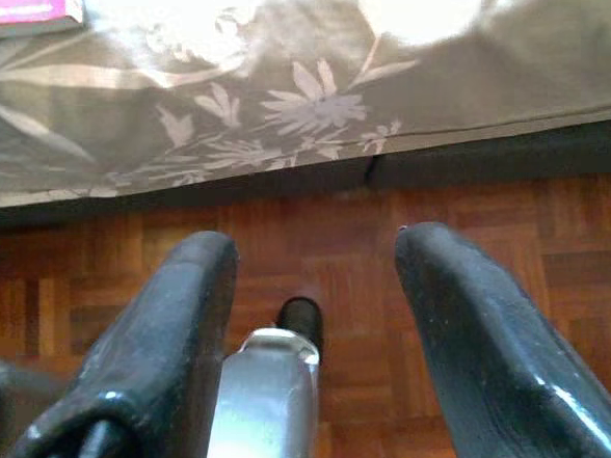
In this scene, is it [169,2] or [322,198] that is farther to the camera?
[322,198]

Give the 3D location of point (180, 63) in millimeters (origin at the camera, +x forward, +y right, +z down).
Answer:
(278, -85, -112)

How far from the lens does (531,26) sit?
275mm

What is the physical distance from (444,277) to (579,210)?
0.733 meters

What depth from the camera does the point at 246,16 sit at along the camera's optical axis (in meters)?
0.267

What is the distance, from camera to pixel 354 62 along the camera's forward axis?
28.0cm

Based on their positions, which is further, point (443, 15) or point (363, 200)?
point (363, 200)

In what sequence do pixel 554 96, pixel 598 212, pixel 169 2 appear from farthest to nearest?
pixel 598 212 > pixel 554 96 > pixel 169 2

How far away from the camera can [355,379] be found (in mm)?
674

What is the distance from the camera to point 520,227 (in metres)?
0.676

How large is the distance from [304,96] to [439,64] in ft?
0.322

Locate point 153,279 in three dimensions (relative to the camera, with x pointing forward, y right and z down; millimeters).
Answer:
(72, -26, 9)

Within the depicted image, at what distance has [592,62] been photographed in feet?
1.003

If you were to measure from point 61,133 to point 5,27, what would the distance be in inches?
3.31

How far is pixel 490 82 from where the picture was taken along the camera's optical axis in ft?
1.020

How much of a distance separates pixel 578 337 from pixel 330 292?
411mm

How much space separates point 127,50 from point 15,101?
98 mm

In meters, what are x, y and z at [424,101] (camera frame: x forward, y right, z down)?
(0.323, 0.094, -0.101)

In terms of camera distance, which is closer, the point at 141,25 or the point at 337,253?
the point at 141,25

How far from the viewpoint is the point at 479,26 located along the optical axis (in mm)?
272

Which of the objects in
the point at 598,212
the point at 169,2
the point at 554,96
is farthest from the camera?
the point at 598,212

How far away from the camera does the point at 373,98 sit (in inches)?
12.29

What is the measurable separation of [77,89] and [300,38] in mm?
162
